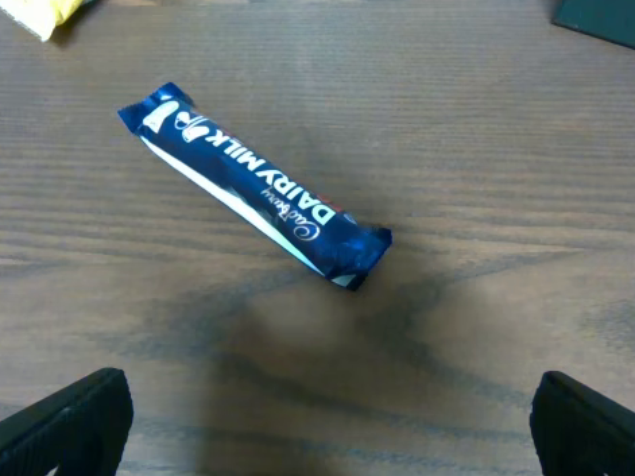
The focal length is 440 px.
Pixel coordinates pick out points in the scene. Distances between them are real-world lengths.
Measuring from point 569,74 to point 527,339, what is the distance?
0.17 m

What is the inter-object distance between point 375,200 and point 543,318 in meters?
0.10

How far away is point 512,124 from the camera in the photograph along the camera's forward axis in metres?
0.24

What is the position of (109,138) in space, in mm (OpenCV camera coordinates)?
(-114, -55, 242)

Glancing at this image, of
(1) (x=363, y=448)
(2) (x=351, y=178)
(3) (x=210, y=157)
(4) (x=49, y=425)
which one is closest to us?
(4) (x=49, y=425)

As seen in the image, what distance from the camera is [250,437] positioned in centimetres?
18.0

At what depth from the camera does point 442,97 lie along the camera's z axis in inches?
9.84

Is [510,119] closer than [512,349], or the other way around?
[512,349]

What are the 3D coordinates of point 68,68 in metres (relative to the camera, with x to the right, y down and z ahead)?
(-0.149, -0.101, 0.263)

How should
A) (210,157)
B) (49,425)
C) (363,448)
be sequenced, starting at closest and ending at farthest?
(49,425), (363,448), (210,157)

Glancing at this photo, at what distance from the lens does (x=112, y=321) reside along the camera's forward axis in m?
0.20

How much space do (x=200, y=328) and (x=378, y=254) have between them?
0.09 meters

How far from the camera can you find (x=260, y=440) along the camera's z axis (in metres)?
0.18

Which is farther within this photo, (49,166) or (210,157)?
(49,166)

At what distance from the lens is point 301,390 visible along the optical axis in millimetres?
187

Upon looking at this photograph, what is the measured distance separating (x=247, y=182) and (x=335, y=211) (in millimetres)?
43

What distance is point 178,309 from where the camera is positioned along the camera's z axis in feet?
0.66

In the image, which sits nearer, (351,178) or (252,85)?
(351,178)

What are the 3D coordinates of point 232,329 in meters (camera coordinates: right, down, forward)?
(-0.038, 0.041, 0.198)

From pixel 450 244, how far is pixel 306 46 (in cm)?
15.0

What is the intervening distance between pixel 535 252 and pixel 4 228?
0.864 ft

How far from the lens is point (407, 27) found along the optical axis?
273mm

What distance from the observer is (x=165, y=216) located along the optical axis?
0.22 meters
